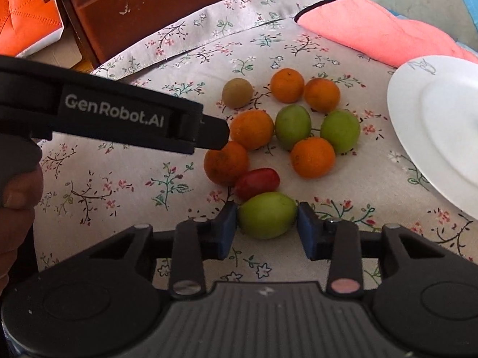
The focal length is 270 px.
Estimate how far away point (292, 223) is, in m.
0.136
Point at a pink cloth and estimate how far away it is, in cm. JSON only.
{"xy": [373, 32], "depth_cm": 27.9}
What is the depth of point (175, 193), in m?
0.195
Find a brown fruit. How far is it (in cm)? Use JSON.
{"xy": [236, 93], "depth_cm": 23.3}
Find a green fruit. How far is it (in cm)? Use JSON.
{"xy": [267, 216], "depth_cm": 12.9}
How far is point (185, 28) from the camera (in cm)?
33.1
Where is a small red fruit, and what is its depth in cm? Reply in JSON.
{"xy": [258, 183], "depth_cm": 17.2}
